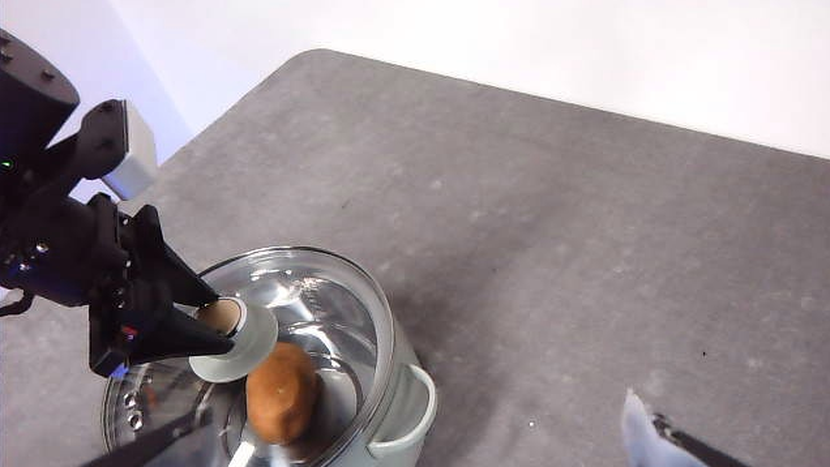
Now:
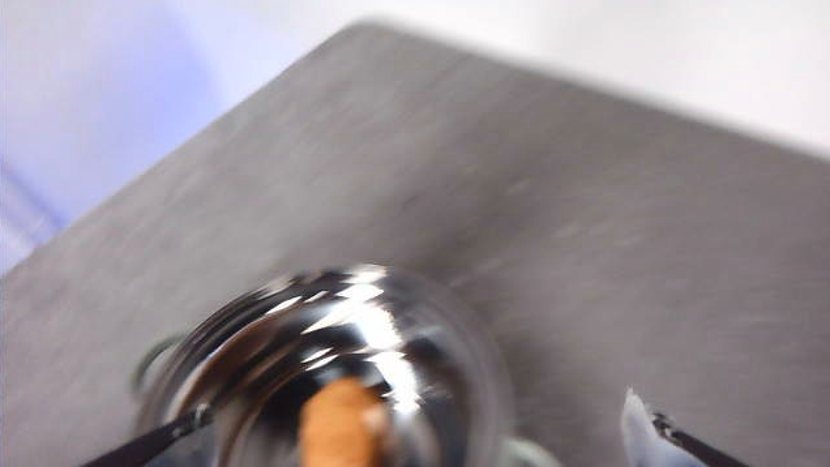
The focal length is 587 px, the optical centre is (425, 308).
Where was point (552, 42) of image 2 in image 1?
[462, 58]
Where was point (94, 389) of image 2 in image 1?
[81, 386]
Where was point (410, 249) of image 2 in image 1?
[346, 244]
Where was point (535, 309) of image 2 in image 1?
[451, 281]
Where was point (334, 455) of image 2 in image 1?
[271, 400]
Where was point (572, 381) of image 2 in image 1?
[480, 335]
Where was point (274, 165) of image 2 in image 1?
[229, 185]
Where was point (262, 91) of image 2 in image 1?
[217, 124]
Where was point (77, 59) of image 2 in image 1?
hidden
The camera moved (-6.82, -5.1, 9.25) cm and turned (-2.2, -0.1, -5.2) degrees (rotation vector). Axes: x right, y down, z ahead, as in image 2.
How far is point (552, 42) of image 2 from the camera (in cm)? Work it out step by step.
Same point in image 1: (462, 58)
Lens distortion: small
Corrected for the turn = (462, 58) rotated by (2.2, 0.1, 5.2) degrees = (488, 35)
Disparity in x = 488 - 552 = -64 px
Pixels from centre = 488 - 425 = 63 px
Depth = (focal length * move right - pixels from centre * move ahead) / disparity = (587 * (-6.82) - 63 * 9.25) / (-64) = (-4003.34 - 582.75) / (-64) = -4586.09 / (-64) = 71.7 cm
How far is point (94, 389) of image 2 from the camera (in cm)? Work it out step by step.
Same point in image 1: (81, 386)
Lens distortion: small
Corrected for the turn = (81, 386) rotated by (2.2, 0.1, 5.2) degrees = (79, 332)
Disparity in y = 332 - 389 = -57 px
Pixels from centre = 332 - 308 = 24 px
Depth = (focal length * move down - pixels from centre * move ahead) / disparity = (587 * (-5.1) - 24 * 9.25) / (-57) = (-2993.7 - 222) / (-57) = -3215.7 / (-57) = 56.4 cm
